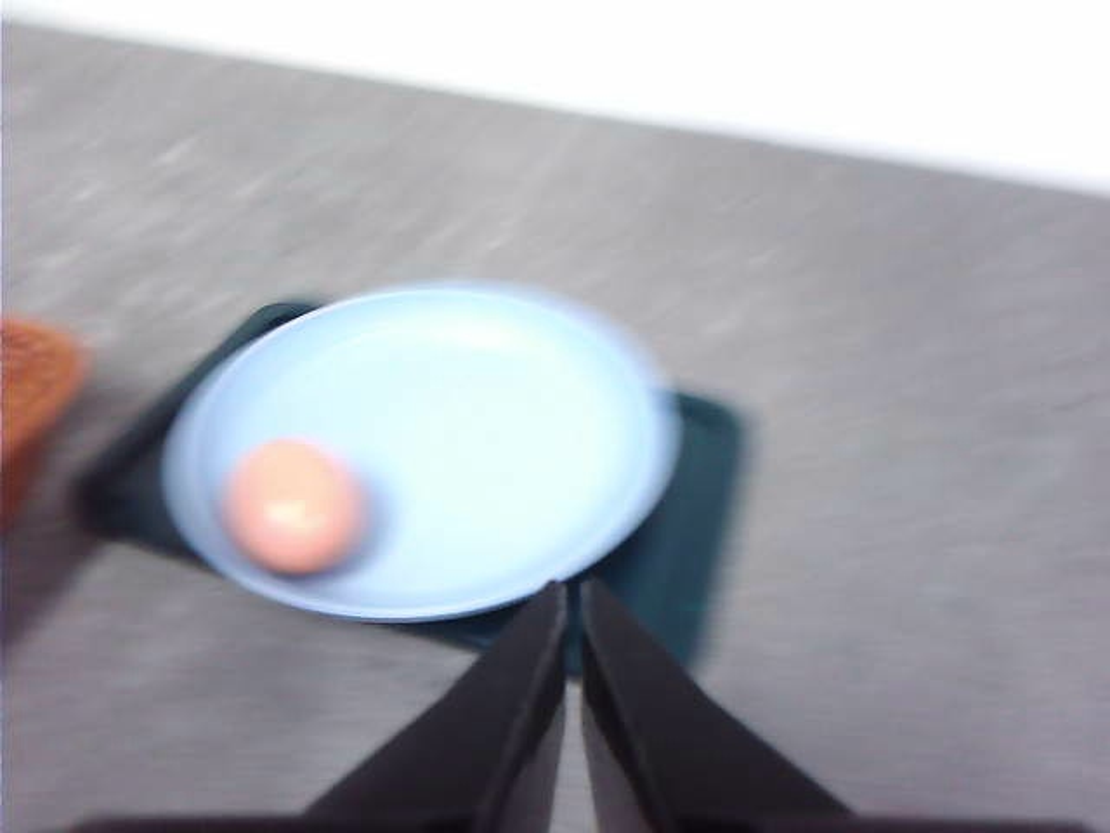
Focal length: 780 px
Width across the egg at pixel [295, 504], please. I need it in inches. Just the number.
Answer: 2.1
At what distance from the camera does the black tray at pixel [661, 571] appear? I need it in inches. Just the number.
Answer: 12.4
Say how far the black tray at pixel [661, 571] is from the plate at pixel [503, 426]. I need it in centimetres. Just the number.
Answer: 10.1
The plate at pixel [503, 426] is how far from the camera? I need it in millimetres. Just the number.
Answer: 362
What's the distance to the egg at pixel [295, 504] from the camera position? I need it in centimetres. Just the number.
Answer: 28.0
